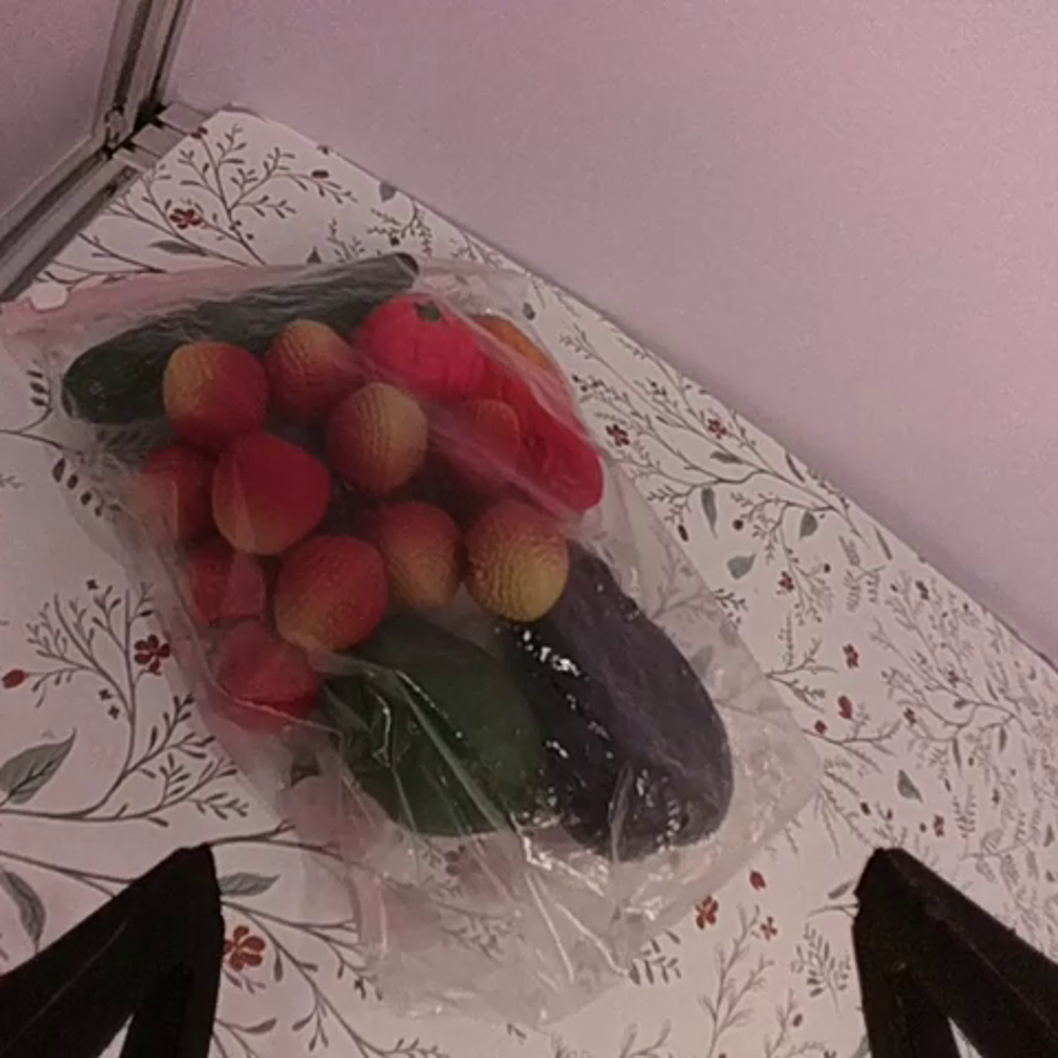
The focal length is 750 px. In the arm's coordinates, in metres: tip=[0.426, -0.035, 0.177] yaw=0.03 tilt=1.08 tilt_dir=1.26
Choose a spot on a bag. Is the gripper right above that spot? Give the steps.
Bag: pixel (450, 644)
Going straight down, the gripper lands at: (262, 897)
Error right in the picture ≈ 0.039 m
Error up in the picture ≈ 0.084 m
Picture right, in the arm's axes = (cos(yaw), sin(yaw)) = (cos(0.03), sin(0.03)) = (1.000, 0.030)
Picture up, in the arm's axes = (-sin(yaw), cos(yaw)) = (-0.030, 1.000)
Move = error right × picture right + error up × picture up = 0.039 × (1.000, 0.030) + 0.084 × (-0.030, 1.000) = (0.036, 0.085) m
Goal = tip + move = (0.426, -0.035) + (0.036, 0.085) = (0.462, 0.050) m
Length of the move = √(0.036² + 0.085²) = 0.092 m
Lined up (within 0.02 m)? 0.092 ≥ 0.02, so no
